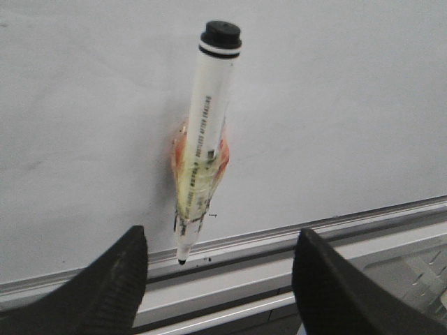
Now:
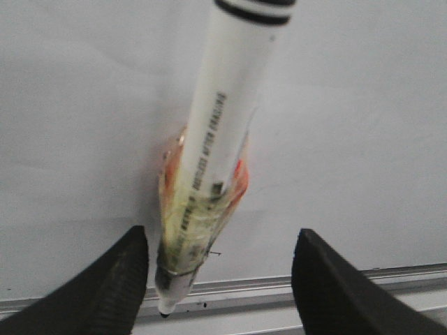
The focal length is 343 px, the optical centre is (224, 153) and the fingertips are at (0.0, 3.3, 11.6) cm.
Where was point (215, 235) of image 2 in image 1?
[212, 192]
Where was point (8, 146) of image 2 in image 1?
[70, 148]
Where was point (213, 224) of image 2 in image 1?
[210, 180]
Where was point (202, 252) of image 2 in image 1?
[205, 203]
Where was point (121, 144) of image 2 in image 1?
[143, 138]
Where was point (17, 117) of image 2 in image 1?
[76, 128]
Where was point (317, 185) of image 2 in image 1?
[278, 153]
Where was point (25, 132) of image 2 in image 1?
[81, 138]
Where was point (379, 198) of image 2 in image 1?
[323, 159]
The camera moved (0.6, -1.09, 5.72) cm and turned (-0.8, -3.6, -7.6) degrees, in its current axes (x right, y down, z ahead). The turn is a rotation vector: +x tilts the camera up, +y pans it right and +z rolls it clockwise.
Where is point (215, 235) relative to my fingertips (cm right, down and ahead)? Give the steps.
Same point in image 1: (212, 192)
Lens distortion: small
Corrected for the turn = (212, 192) rotated by (0.8, 3.6, 7.6) degrees = (229, 187)
Parallax in y = 187 - 235 = -48 px
Pixels from centre = 187 - 153 = 34 px
Depth = (focal length * move down - pixels from centre * move ahead) / parallax = (343 * (-1.09) - 34 * 5.72) / (-48) = (-373.87 - 194.48) / (-48) = -568.35 / (-48) = 11.8 cm
Right of the camera = (x - centre x) * depth / focal length = (215 - 224) * 11.8 / 343 = -0.3 cm
Down from the camera = (y - centre y) * depth / focal length = (235 - 153) * 11.8 / 343 = 2.8 cm
From the fingertips = (right, down, depth) - fingertips = (-0.3, 2.8, 11.8) - (0.0, 3.3, 11.6) = (-0.3, -0.5, 0.2) cm
Between the fingers? yes
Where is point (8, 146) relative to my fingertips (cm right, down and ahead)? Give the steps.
Same point in image 1: (70, 148)
Lens distortion: small
Corrected for the turn = (70, 148) rotated by (0.8, 3.6, 7.6) degrees = (97, 125)
Parallax in x = 97 - 8 = 89 px
Pixels from centre = 97 - 224 = -127 px
Depth = (focal length * move right - pixels from centre * move ahead) / parallax = (343 * 0.6 - (-127) * 5.72) / 89 = (205.8 - (-726.44)) / 89 = 932.24 / 89 = 10.5 cm
Right of the camera = (x - centre x) * depth / focal length = (8 - 224) * 10.5 / 343 = -6.6 cm
Down from the camera = (y - centre y) * depth / focal length = (146 - 153) * 10.5 / 343 = -0.2 cm
From the fingertips = (right, down, depth) - fingertips = (-6.6, -0.2, 10.5) - (0.0, 3.3, 11.6) = (-6.6, -3.5, -1.1) cm
Between the fingers? no
